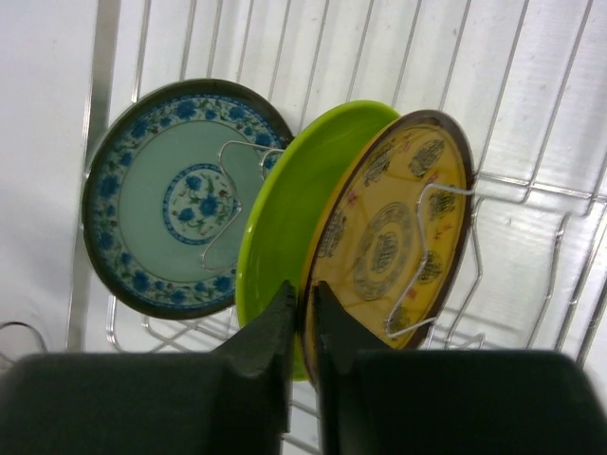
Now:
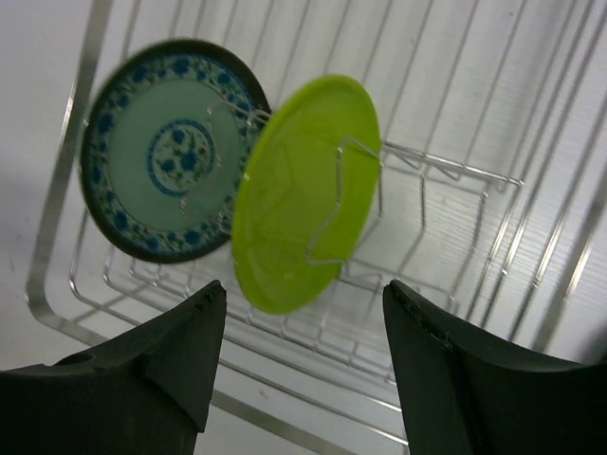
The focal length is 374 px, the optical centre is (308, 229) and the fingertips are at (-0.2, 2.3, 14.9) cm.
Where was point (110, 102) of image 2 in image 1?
[110, 164]
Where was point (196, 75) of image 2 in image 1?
[205, 115]
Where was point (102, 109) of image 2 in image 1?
[102, 173]
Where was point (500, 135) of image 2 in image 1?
[580, 135]
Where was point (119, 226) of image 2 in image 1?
[140, 287]
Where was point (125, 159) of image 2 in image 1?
[137, 217]
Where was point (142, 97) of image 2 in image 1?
[147, 149]
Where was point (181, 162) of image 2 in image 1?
[200, 209]
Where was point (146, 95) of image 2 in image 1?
[151, 146]
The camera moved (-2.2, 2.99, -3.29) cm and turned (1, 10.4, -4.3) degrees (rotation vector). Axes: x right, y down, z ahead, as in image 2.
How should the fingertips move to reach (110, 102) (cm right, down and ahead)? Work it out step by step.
In image 1: (110, 164)
Lens distortion: small
Corrected for the turn = (110, 164) rotated by (-1, -10.4, 4.3) degrees = (20, 144)
Shift in x = 20 - 110 = -90 px
Pixels from centre = 20 - 308 = -288 px
Depth = (focal length * move right - pixels from centre * move ahead) / shift = (374 * (-2.2) - (-288) * (-3.29)) / (-90) = (-822.8 - 947.52) / (-90) = -1770.32 / (-90) = 19.7 cm
Right of the camera = (x - centre x) * depth / focal length = (110 - 308) * 19.7 / 374 = -10.4 cm
Down from the camera = (y - centre y) * depth / focal length = (102 - 229) * 19.7 / 374 = -6.7 cm
Offset = (right, down, depth) - fingertips = (-10.4, -6.7, 19.7) - (-0.2, 2.3, 14.9) = (-10.2, -9.0, 4.8) cm
Between the fingers? no
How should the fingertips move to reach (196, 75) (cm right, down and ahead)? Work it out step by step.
In image 1: (205, 115)
Lens distortion: small
Corrected for the turn = (205, 115) rotated by (-1, -10.4, 4.3) degrees = (138, 104)
Shift in x = 138 - 196 = -58 px
Pixels from centre = 138 - 308 = -170 px
Depth = (focal length * move right - pixels from centre * move ahead) / shift = (374 * (-2.2) - (-170) * (-3.29)) / (-58) = (-822.8 - 559.3) / (-58) = -1382.1 / (-58) = 23.8 cm
Right of the camera = (x - centre x) * depth / focal length = (196 - 308) * 23.8 / 374 = -7.1 cm
Down from the camera = (y - centre y) * depth / focal length = (75 - 229) * 23.8 / 374 = -9.8 cm
Offset = (right, down, depth) - fingertips = (-7.1, -9.8, 23.8) - (-0.2, 2.3, 14.9) = (-6.9, -12.1, 8.9) cm
Between the fingers? no
